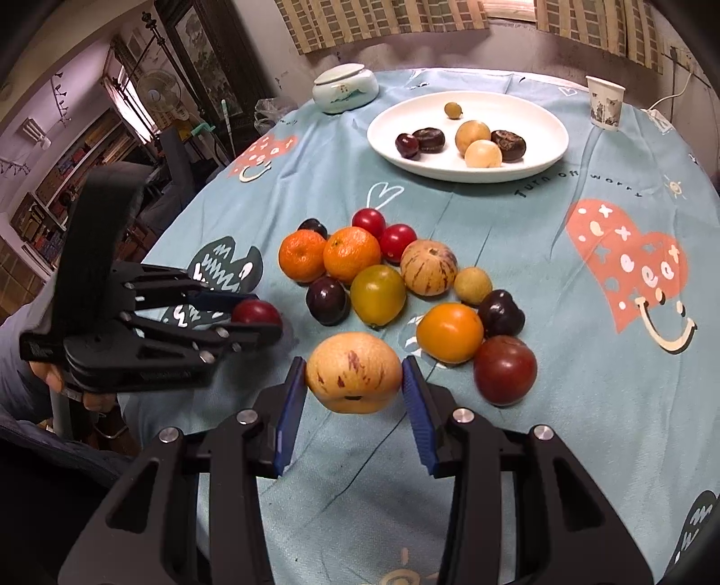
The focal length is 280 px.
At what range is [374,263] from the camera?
207 mm

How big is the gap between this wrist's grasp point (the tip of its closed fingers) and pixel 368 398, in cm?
2.7

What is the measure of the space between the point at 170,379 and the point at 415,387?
0.111 metres

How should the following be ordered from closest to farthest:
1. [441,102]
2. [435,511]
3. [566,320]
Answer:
[435,511]
[566,320]
[441,102]

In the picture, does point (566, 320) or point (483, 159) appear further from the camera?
point (483, 159)

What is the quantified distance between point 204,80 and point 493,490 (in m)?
2.065

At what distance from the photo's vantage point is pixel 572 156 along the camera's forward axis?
0.748ft

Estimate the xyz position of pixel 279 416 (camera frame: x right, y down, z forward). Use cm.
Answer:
(-2.3, 3.7, 7.6)

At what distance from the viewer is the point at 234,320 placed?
19.1 cm

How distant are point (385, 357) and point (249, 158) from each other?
506 millimetres

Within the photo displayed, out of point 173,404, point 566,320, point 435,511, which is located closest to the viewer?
point 435,511

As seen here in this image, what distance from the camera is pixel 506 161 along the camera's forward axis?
242 millimetres

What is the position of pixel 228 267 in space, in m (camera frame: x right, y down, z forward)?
(-0.144, -0.031, 0.288)

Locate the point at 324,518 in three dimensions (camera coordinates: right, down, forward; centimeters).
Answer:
(-2.0, 14.2, 13.2)

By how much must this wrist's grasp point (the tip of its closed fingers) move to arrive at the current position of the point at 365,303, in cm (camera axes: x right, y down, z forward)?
(0.5, -3.1, 5.5)

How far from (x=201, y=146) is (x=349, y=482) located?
3110 millimetres

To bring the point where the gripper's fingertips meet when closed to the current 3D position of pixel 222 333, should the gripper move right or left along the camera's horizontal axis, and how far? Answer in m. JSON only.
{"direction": "left", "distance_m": 0.079}

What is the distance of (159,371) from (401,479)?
0.144 metres

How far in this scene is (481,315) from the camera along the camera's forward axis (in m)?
0.163

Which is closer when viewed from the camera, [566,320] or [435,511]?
[435,511]

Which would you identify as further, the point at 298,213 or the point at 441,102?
the point at 441,102

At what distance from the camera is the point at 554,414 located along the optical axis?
0.126 meters

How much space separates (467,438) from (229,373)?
0.674 ft

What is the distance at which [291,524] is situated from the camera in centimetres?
13.3

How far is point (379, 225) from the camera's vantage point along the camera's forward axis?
0.230 metres

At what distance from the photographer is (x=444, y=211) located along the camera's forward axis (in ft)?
0.777

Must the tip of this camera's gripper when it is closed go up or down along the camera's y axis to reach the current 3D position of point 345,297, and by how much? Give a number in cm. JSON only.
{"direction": "up", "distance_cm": 3.4}
